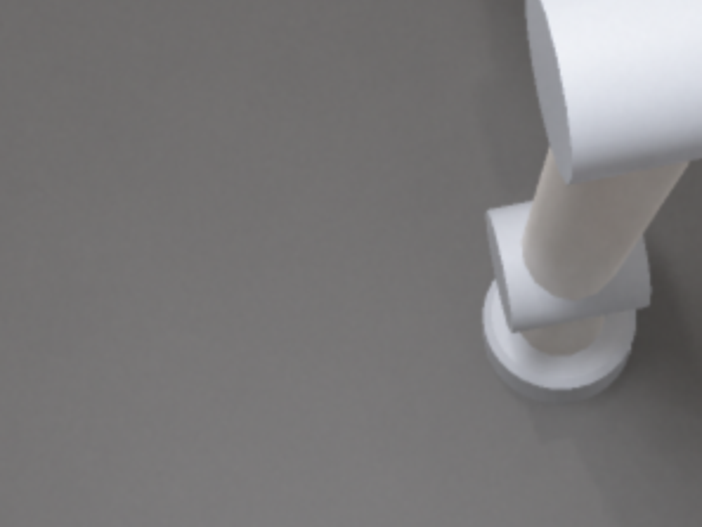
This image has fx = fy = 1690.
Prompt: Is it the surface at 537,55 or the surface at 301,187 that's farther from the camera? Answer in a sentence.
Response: Between the surface at 537,55 and the surface at 301,187, the object deeper in the scene is the surface at 301,187.

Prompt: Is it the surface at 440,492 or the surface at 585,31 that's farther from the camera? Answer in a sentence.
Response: Seen from the camera, of the surface at 440,492 and the surface at 585,31 the further one is the surface at 440,492.

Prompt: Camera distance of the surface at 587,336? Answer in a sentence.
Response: The estimated depth of the surface at 587,336 from the camera is 0.812 m.

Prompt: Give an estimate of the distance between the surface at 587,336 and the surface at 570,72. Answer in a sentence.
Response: The surface at 587,336 and the surface at 570,72 are 0.386 m apart.

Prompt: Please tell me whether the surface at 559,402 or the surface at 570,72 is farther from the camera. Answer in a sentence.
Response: Comparing the surface at 570,72 and the surface at 559,402, the more distant object is the surface at 559,402.

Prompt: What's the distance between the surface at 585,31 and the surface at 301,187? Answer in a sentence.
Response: The distance separating the surface at 585,31 and the surface at 301,187 is roughly 0.477 m.

